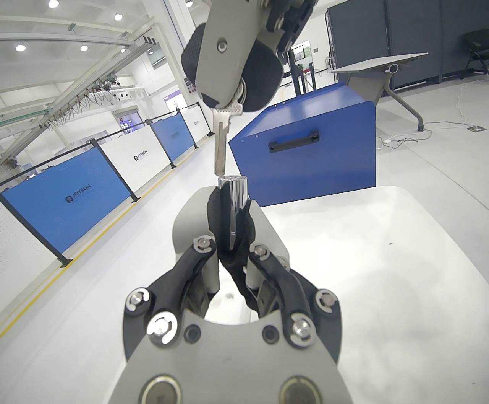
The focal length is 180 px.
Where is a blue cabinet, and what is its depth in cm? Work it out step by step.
Pixel: (305, 145)
Opposite edges: (234, 157), (375, 131)
Span in the image = √((375 − 234)² + (157 − 131)²) = 143 px
True span ≈ 40.3 cm
Distance from the camera = focal length × true span ÷ span in the image = 180 × 40.3 ÷ 143 = 50.7 cm
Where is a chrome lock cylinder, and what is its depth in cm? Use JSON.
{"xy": [233, 199], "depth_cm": 12.2}
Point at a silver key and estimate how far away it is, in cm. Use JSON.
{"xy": [219, 142], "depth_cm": 12.1}
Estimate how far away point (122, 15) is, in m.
4.076
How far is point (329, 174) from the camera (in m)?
0.548
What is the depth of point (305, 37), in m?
4.477
